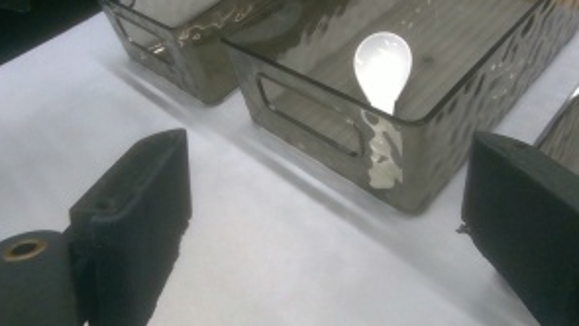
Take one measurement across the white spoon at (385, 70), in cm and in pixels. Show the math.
Actual size ≈ 4.2 cm
Opposite edges: (355, 57), (405, 79)
Size in the image = √((405 - 355)² + (79 - 57)²) = 55 px
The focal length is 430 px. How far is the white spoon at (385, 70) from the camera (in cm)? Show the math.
Depth = focal length · actual size / size in the image = 430 · 4.2 / 55 = 32.8 cm
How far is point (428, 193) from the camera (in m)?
0.235
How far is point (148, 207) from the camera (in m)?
0.072
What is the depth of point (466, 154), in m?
0.254
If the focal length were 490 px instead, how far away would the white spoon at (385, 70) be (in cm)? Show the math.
Depth = focal length · actual size / size in the image = 490 · 4.2 / 55 = 37.4 cm
